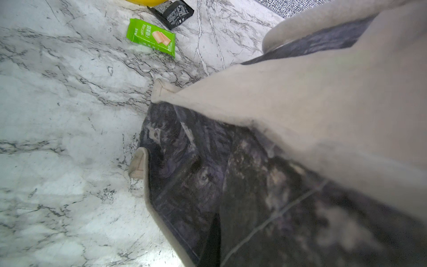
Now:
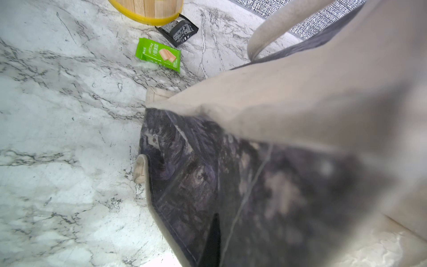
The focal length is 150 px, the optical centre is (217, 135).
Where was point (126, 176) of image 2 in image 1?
[119, 166]
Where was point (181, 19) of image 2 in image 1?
[176, 0]
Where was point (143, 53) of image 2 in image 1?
[135, 34]
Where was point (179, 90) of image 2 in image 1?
[176, 77]
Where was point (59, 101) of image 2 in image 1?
[42, 84]
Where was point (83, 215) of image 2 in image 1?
[73, 207]
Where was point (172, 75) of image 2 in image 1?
[167, 60]
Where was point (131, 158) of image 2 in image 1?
[124, 146]
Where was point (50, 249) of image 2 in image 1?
[37, 243]
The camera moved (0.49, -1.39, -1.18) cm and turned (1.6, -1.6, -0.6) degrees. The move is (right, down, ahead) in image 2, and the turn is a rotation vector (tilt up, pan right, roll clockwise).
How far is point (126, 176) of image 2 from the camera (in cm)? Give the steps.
In image 1: (119, 166)
Lens distortion: small
Without the rotation = (119, 166) rotated by (-1.6, 1.6, 0.6) degrees = (124, 169)
Parallax in y = 169 - 176 = -7 px, too small to triangulate
Depth ~ 23.3 cm
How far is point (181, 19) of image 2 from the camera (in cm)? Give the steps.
In image 1: (176, 0)
Lens distortion: small, but non-square pixels can throw off triangulation
Depth ~ 32.2 cm
